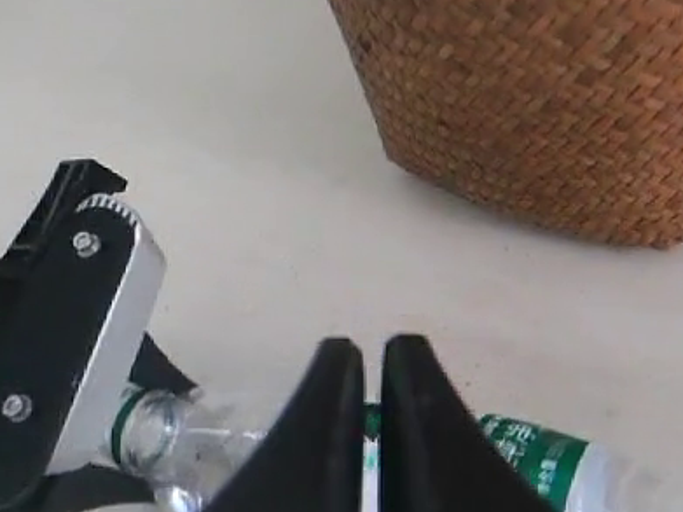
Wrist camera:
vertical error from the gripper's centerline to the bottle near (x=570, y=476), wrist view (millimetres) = down by 101
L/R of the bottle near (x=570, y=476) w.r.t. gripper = right
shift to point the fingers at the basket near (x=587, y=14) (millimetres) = right by 71, up by 22
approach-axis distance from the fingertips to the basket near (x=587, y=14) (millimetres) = 173
